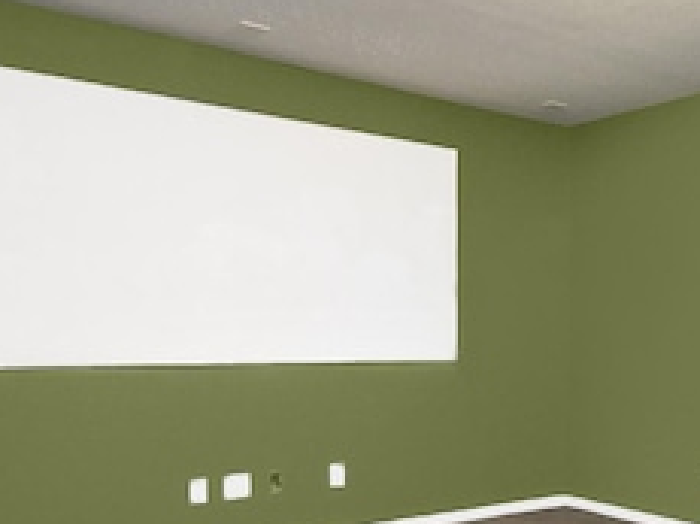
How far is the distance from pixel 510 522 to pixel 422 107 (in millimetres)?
2492

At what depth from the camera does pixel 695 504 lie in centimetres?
444

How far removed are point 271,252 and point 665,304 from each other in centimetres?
220

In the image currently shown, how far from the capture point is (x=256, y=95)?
4754mm

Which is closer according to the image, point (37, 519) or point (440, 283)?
point (37, 519)

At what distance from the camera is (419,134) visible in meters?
5.16

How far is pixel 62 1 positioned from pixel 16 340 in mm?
1439

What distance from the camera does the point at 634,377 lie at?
496 cm

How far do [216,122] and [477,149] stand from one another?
1.53 metres

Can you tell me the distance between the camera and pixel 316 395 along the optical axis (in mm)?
4790

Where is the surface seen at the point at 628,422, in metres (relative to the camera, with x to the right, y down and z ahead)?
(1.69, 0.98, 4.98)

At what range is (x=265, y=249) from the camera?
4723 mm

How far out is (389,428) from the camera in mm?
4952

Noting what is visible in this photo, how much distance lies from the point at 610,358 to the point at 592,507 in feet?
3.19

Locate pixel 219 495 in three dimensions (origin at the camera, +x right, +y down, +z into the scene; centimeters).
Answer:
(-60, 118, 452)

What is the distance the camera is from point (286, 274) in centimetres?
476

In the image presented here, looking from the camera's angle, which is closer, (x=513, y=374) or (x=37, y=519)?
(x=37, y=519)

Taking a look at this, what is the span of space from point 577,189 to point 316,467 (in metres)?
2.43

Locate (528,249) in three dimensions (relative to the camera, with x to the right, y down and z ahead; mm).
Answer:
(1148, -79, 5453)

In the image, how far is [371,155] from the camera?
5.01 meters
